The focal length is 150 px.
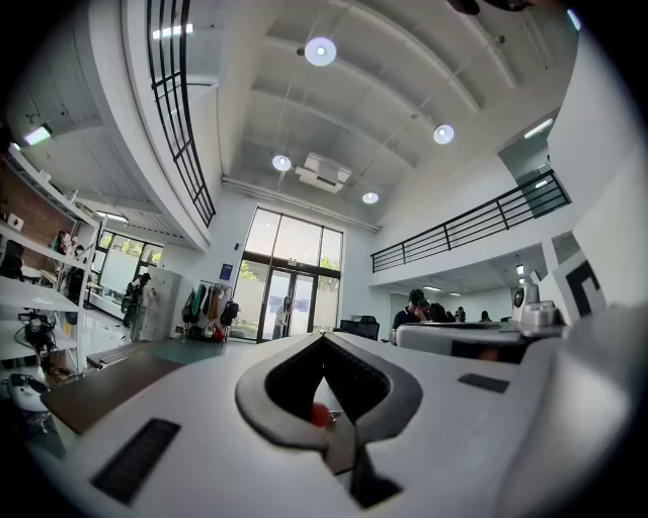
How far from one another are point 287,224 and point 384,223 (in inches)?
155.78

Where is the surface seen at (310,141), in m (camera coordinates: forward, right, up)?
(4.082, -0.392, 3.742)

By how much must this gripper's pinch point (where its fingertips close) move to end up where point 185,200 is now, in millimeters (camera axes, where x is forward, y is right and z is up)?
(2018, -2487, 1138)

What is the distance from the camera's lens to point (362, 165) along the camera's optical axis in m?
4.83

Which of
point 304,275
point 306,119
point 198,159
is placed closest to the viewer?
point 198,159

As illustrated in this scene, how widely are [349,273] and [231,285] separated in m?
4.11

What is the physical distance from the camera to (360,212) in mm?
6613

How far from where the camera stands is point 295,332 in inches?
185.12

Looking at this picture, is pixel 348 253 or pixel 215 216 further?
pixel 348 253

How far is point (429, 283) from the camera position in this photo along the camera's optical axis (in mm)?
4770

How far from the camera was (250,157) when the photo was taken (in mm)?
4419

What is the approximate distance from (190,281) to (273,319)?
2695 millimetres

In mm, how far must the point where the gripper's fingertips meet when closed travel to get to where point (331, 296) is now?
5656

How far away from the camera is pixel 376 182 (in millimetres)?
5488

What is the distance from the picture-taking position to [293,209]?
5537mm

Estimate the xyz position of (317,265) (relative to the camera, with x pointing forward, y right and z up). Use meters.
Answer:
(5.659, -0.204, -0.188)

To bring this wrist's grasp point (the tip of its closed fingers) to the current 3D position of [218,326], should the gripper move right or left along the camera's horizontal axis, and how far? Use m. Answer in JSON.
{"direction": "left", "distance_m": 2.738}

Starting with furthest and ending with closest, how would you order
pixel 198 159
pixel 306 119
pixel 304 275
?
1. pixel 304 275
2. pixel 306 119
3. pixel 198 159

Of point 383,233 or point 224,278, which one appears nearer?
point 224,278

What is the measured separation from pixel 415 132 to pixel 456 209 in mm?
2700

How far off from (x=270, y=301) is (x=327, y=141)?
212.32 inches

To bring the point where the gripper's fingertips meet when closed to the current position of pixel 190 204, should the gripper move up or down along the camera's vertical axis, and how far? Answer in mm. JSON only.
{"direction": "up", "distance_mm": 1140}

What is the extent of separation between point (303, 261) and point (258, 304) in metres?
2.09

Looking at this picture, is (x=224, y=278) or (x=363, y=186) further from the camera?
(x=363, y=186)

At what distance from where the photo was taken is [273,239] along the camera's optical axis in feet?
16.96

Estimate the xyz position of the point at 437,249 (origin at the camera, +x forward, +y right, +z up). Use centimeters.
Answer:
(379.1, 328.6, 32.0)

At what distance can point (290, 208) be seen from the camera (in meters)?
5.49
